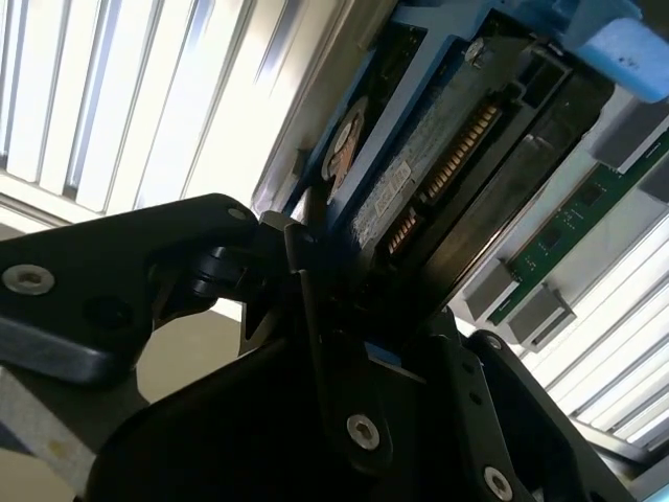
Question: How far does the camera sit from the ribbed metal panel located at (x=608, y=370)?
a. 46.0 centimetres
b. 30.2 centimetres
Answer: b

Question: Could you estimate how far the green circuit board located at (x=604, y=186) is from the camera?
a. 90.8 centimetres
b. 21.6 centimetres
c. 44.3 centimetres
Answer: b

